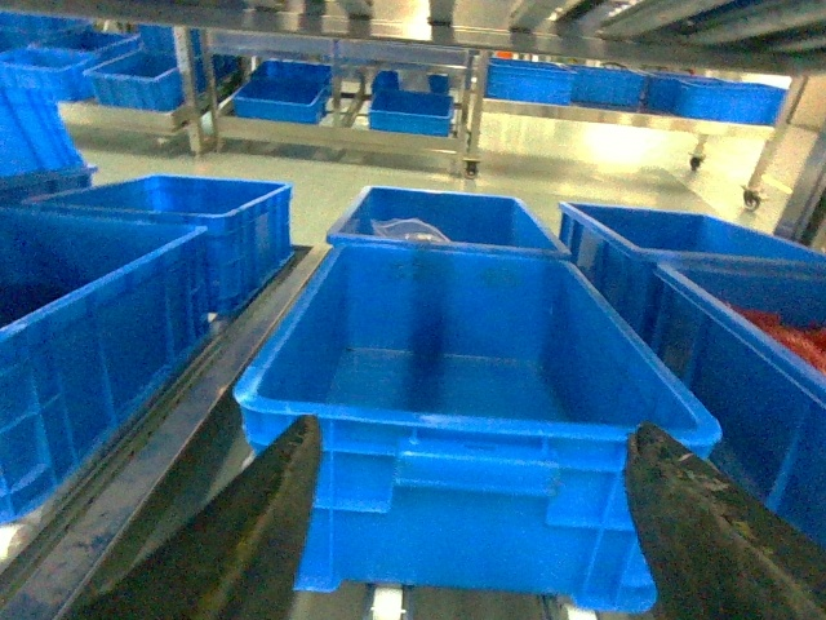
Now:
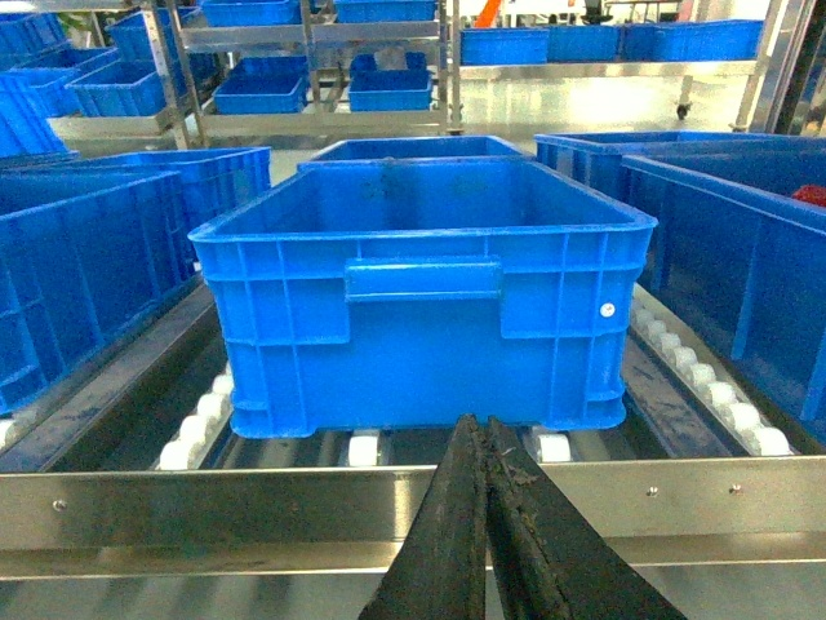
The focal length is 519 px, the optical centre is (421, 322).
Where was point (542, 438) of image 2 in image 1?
[571, 611]
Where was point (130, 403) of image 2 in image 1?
[144, 515]
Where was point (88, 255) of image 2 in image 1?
[110, 337]
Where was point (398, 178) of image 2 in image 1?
[429, 263]
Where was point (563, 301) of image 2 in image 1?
[613, 497]
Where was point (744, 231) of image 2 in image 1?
[787, 403]
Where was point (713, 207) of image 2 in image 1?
[754, 361]
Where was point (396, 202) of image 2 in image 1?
[425, 284]
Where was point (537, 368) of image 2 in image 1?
[576, 551]
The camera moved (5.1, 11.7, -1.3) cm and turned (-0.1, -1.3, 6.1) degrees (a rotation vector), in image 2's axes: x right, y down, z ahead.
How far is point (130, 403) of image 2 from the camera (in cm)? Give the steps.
Same point in image 1: (144, 515)
Lens distortion: small
Without the rotation = (144, 515) rotated by (0.1, 1.3, -6.1) degrees = (181, 539)
Disparity in y = 539 - 403 = 136 px
Pixels from centre = 539 - 322 = 217 px
Depth = (focal length * move down - pixels from centre * move ahead) / disparity = (519 * 11.7 - 217 * (-1.3)) / 136 = (6072.3 - (-282.1)) / 136 = 6354.4 / 136 = 46.7 cm
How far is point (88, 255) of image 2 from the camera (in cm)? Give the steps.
Same point in image 1: (110, 337)
Lens distortion: small
Without the rotation = (110, 337) rotated by (0.1, 1.3, -6.1) degrees = (129, 368)
Disparity in y = 368 - 255 = 113 px
Pixels from centre = 368 - 322 = 46 px
Depth = (focal length * move down - pixels from centre * move ahead) / disparity = (519 * 11.7 - 46 * (-1.3)) / 113 = (6072.3 - (-59.8)) / 113 = 6132.1 / 113 = 54.3 cm
